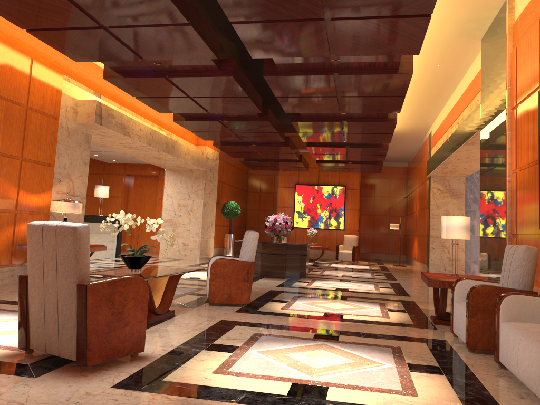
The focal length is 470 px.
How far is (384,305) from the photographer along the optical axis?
672 centimetres

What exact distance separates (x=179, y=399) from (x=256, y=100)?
21.9 ft

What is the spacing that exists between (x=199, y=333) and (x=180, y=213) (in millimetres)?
10290

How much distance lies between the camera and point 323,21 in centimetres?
511

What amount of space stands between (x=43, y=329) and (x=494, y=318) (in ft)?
11.1

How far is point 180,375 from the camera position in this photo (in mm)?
3074

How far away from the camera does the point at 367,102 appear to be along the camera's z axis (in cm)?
813

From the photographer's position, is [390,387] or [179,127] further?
[179,127]

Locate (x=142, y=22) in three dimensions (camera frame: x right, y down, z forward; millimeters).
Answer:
(-1463, -1854, 5367)

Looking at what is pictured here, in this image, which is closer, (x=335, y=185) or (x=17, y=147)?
(x=17, y=147)

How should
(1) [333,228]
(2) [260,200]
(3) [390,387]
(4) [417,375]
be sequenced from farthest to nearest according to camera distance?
(2) [260,200], (1) [333,228], (4) [417,375], (3) [390,387]

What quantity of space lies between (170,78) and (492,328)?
562 cm

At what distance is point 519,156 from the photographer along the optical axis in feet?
18.4

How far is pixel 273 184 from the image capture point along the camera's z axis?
21.0 meters

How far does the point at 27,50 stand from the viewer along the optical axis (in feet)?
23.4

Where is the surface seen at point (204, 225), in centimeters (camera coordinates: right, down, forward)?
(-202, 129, 1451)

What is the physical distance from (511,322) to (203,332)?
2609 mm

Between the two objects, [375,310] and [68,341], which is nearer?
[68,341]

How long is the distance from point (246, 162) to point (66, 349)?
515 inches

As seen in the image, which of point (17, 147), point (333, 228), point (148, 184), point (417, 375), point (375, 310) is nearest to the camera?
point (417, 375)

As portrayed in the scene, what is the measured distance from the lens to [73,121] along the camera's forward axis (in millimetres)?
8352

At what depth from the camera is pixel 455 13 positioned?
21.8 feet

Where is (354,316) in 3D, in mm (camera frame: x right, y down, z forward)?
(1021, 1607, 5673)
